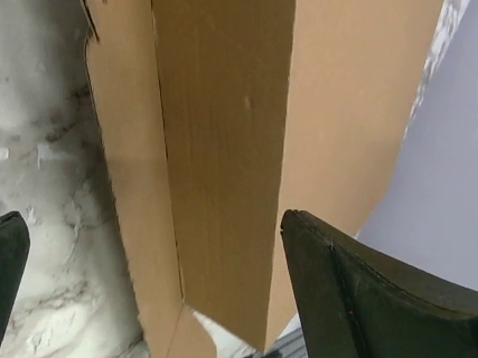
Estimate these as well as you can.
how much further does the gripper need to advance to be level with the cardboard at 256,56 39 mm.
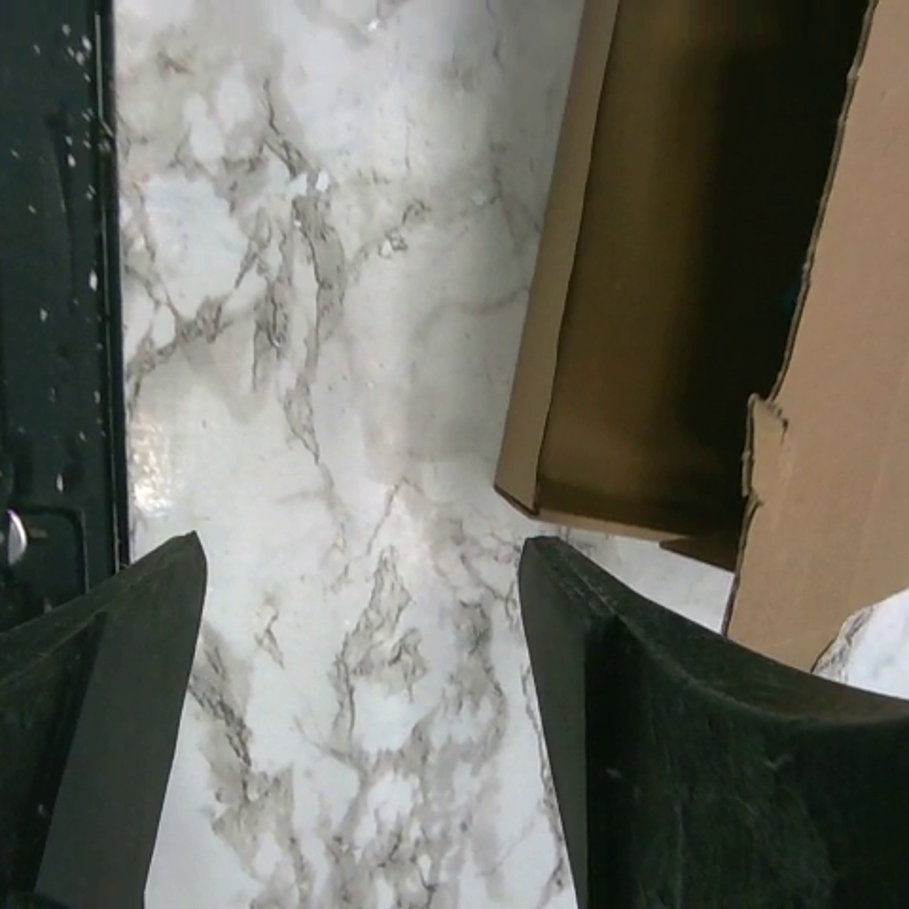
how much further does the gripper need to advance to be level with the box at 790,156 235 mm.
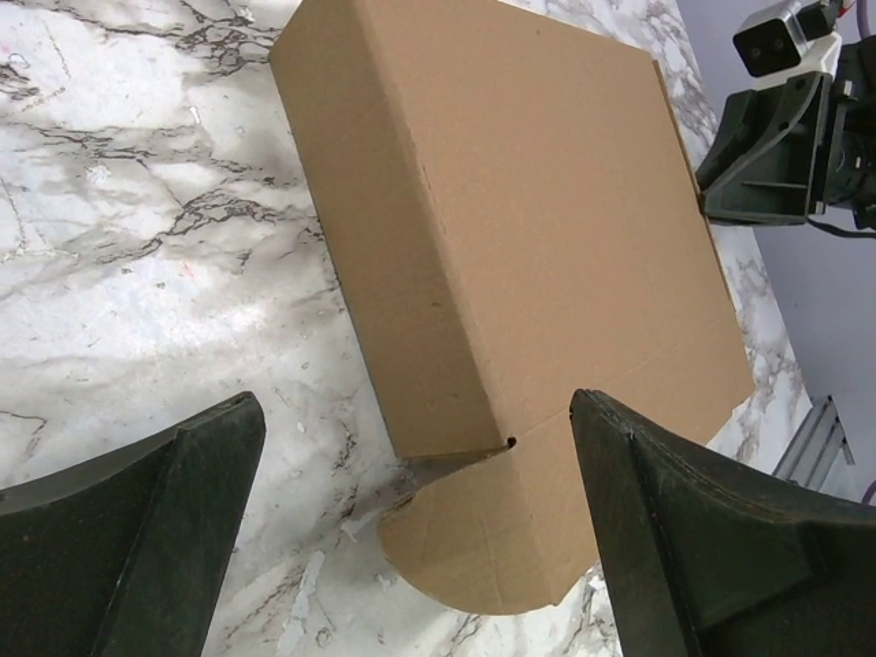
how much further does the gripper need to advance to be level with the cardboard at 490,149 112 mm.
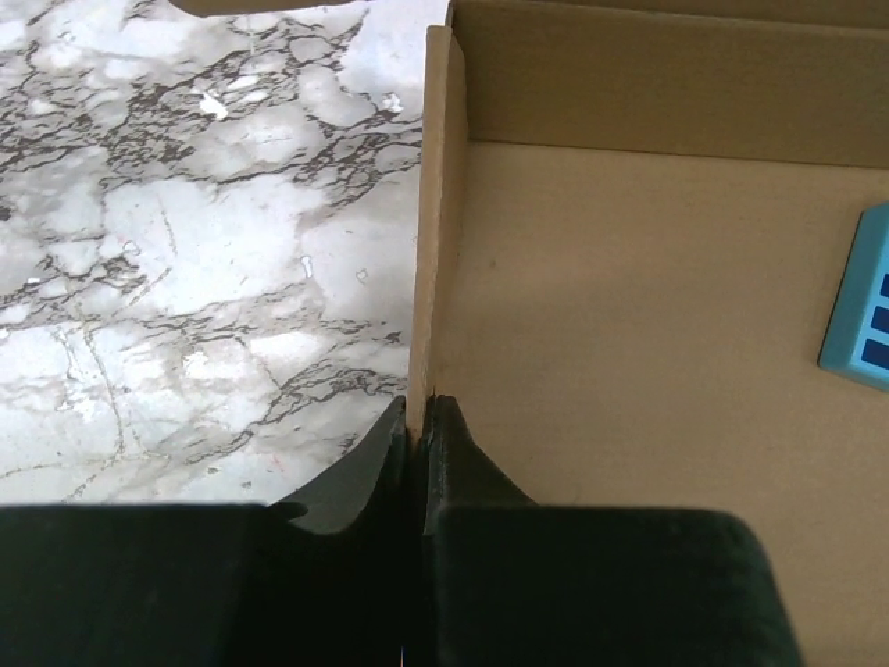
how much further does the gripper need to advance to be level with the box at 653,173 76 mm.
